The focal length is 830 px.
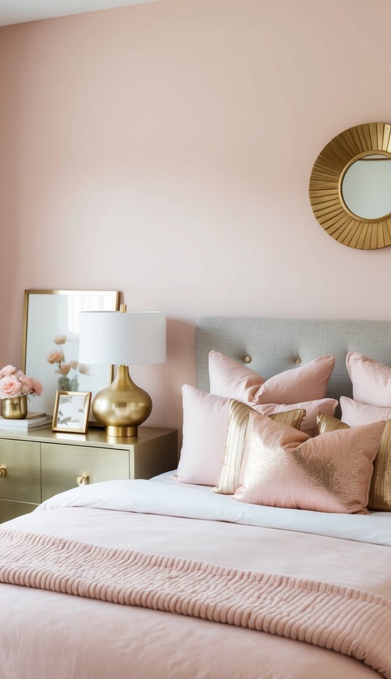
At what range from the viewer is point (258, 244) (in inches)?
141

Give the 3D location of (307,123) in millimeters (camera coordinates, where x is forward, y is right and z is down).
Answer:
(3456, 470, -905)

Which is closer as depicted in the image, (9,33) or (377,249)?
(377,249)

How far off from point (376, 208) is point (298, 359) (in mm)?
687

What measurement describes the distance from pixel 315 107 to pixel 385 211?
545mm

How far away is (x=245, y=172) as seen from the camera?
11.8ft

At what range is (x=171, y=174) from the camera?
12.3ft

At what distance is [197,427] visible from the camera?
3148mm

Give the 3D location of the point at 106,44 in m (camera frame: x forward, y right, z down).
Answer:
(3.85, -0.41, -1.38)

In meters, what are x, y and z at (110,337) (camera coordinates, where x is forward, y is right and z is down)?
(3.44, -0.35, -0.01)

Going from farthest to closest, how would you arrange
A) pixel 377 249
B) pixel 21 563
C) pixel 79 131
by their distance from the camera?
1. pixel 79 131
2. pixel 377 249
3. pixel 21 563

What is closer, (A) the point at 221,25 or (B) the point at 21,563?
(B) the point at 21,563

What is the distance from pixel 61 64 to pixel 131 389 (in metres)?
1.64

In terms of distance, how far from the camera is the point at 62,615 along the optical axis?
192 cm

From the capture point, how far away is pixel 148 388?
152 inches

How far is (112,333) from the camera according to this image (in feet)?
11.3

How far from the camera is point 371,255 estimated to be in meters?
3.36

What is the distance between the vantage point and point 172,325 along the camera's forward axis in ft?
12.4

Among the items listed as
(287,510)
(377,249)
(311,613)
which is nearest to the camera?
(311,613)

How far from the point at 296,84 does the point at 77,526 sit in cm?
204

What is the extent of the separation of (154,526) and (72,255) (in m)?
1.85

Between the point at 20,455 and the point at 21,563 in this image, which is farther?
the point at 20,455

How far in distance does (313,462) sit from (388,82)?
1605 millimetres
